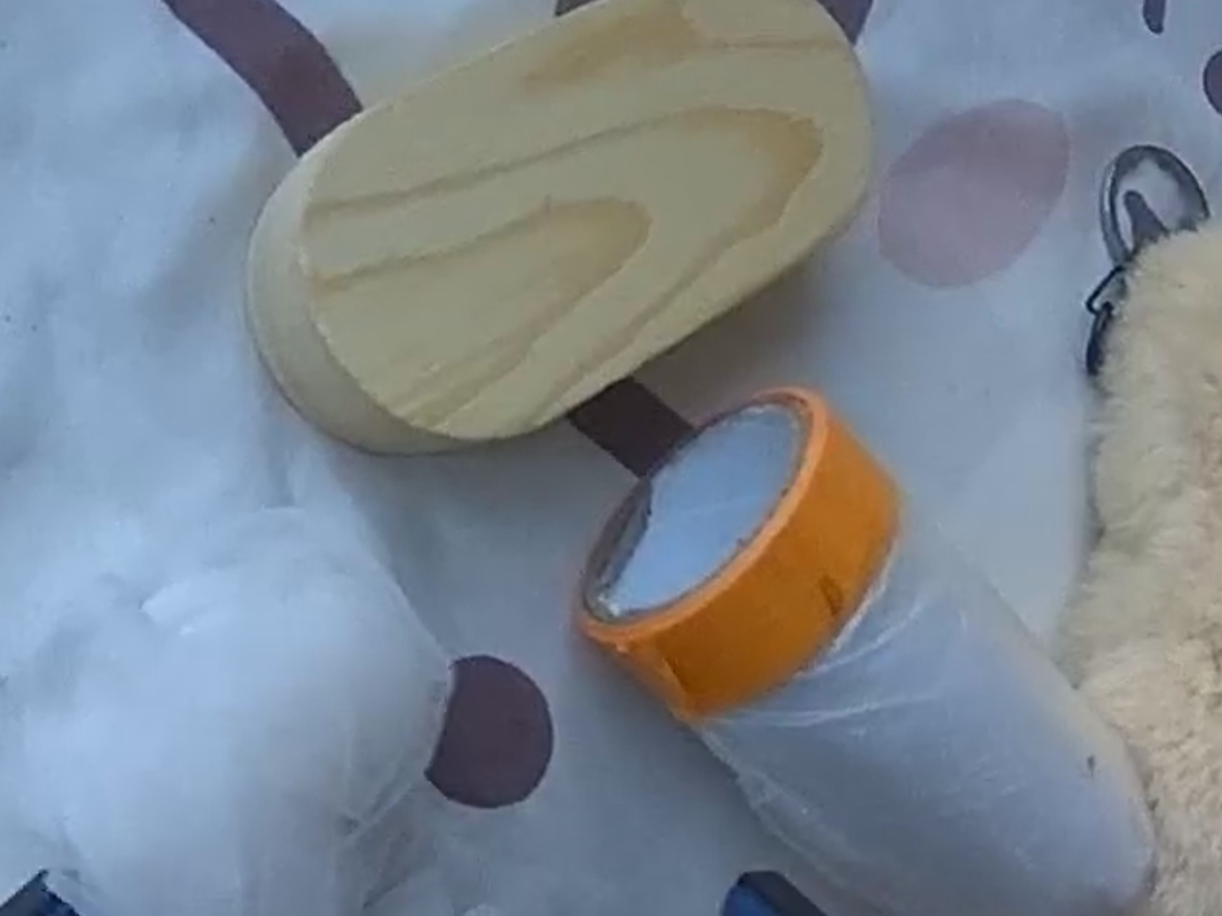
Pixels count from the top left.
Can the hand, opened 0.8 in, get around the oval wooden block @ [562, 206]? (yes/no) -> no
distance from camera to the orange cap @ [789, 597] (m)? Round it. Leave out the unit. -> 0.17
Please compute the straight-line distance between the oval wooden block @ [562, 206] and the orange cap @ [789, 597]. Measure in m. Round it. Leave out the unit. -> 0.06
